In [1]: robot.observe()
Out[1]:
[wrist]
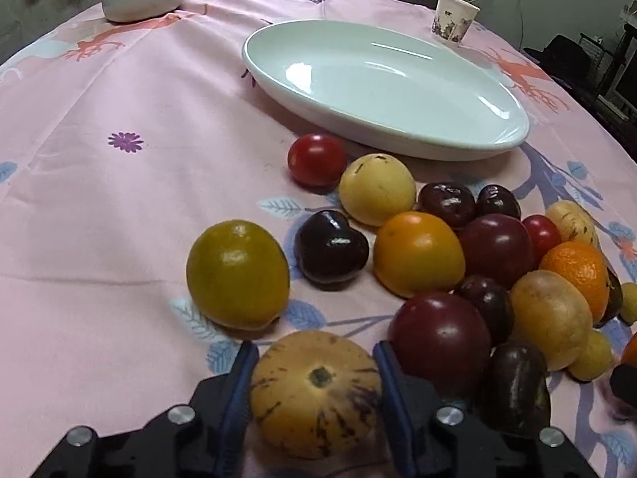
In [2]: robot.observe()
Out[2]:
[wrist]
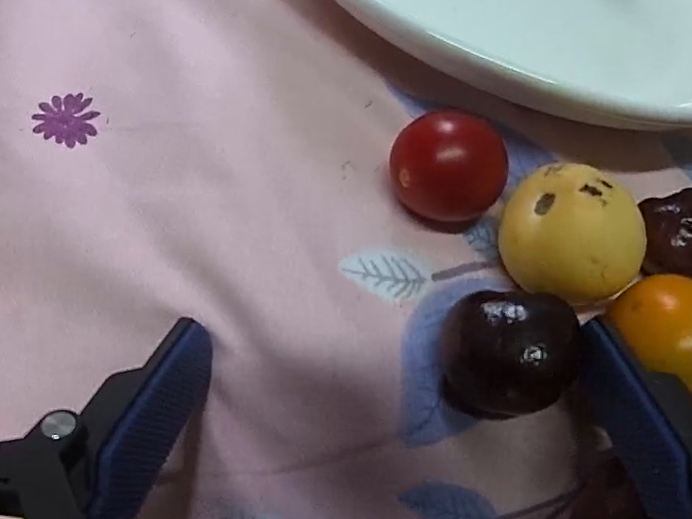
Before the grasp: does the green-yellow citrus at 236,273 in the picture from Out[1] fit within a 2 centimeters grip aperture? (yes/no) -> No.
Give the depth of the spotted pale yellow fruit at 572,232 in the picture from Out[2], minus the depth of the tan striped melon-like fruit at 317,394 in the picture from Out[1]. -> 2.0 centimeters.
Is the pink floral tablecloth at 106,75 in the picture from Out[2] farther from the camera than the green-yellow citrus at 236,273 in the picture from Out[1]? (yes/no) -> Yes.
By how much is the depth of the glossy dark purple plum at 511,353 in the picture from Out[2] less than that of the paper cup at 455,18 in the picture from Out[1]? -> 32.9 centimeters.
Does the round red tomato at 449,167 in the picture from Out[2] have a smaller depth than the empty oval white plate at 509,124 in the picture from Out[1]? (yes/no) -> Yes.
